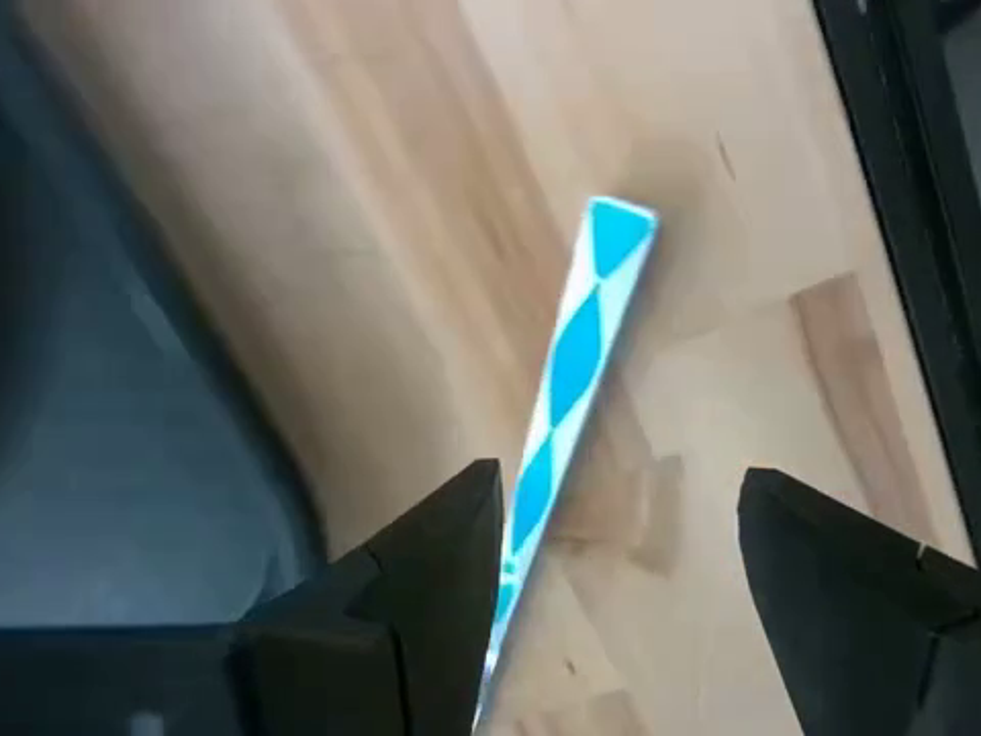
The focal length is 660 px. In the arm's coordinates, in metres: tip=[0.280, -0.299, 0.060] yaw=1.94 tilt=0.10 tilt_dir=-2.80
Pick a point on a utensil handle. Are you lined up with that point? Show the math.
Utensil handle: pixel (567, 399)
Going straight down, the gripper lands at: (605, 409)
Gap right in the image ≈ -0.010 m
Gap up in the image ≈ 0.003 m
Image right, in the arm's axes = (cos(yaw), sin(yaw)) = (cos(1.94), sin(1.94)) = (-0.361, 0.933)
Image up, in the arm's axes = (-sin(yaw), cos(yaw)) = (-0.933, -0.361)
Move = gap right · image right + gap up · image up = -0.010 · (-0.361, 0.933) + 0.003 · (-0.933, -0.361) = (0.001, -0.010) m
Target = tip + move = (0.280, -0.299) + (0.001, -0.010) = (0.281, -0.309) m
Length of the move = √(0.001² + (-0.010)²) = 0.010 m
Lined up (within 0.02 m)? 0.010 < 0.02, so yes
